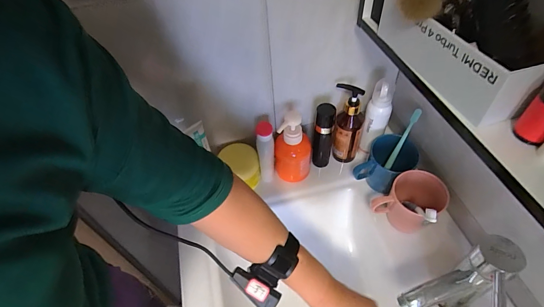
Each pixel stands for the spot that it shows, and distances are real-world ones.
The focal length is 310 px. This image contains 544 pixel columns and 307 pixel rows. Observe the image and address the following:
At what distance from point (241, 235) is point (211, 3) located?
31.4cm

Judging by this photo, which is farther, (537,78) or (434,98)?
(434,98)

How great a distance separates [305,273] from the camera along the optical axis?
40.9 cm

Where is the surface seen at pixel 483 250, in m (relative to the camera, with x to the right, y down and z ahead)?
(0.252, 0.116, 0.375)

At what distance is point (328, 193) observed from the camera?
24.99 inches

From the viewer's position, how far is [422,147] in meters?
0.571

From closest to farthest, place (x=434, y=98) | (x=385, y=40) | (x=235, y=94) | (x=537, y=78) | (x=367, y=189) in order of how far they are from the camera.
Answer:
(x=537, y=78) → (x=434, y=98) → (x=385, y=40) → (x=235, y=94) → (x=367, y=189)

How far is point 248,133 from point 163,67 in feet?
0.639

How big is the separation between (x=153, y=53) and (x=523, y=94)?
0.487m

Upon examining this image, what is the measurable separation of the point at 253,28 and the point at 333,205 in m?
0.372

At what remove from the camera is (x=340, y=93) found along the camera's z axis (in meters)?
0.609

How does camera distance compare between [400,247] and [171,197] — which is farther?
[400,247]

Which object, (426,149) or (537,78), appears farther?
(426,149)

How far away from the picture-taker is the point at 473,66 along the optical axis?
27.9 cm

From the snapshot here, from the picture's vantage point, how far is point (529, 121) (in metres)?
0.272

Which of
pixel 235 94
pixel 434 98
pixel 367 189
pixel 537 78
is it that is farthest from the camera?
pixel 367 189

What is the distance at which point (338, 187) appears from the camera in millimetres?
644

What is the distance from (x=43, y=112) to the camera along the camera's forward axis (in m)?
0.176

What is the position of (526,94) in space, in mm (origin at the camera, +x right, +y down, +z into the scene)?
(223, -51, 276)

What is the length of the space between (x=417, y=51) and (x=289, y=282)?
0.321 m

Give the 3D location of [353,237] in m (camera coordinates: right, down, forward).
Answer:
(0.160, 0.166, 0.617)

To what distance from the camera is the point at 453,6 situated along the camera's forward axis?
1.004ft

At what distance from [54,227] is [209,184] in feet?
0.567
